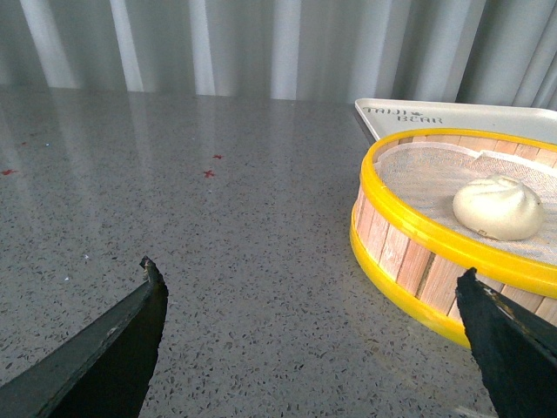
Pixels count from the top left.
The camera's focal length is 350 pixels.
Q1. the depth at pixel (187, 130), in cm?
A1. 50.9 cm

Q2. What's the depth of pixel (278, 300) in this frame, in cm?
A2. 23.4 cm

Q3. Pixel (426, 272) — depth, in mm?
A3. 210 mm

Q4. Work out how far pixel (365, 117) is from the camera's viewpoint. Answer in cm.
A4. 55.7 cm

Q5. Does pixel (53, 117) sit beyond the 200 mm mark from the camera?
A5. yes

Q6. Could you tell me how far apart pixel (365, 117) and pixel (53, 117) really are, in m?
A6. 0.489 m

